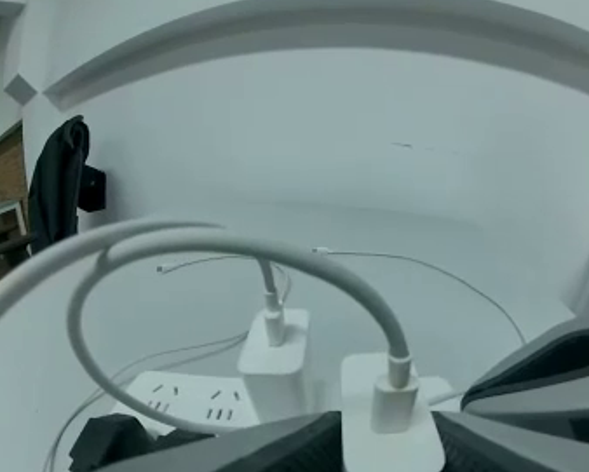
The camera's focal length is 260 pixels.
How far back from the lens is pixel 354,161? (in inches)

39.5 in

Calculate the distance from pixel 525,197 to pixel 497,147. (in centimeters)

22.1 cm

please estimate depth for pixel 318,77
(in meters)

0.989 m

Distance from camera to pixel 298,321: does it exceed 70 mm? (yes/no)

yes

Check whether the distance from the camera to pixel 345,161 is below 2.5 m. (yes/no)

yes

